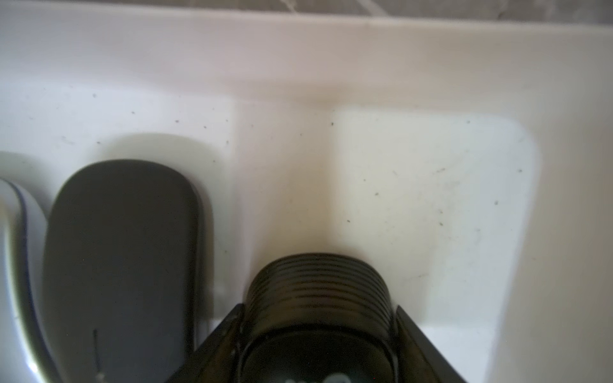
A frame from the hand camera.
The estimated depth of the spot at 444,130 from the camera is 82 millimeters.
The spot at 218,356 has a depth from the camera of 71 millimeters.
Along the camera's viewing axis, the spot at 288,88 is 81 millimeters out.
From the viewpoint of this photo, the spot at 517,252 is 90 millimeters away.
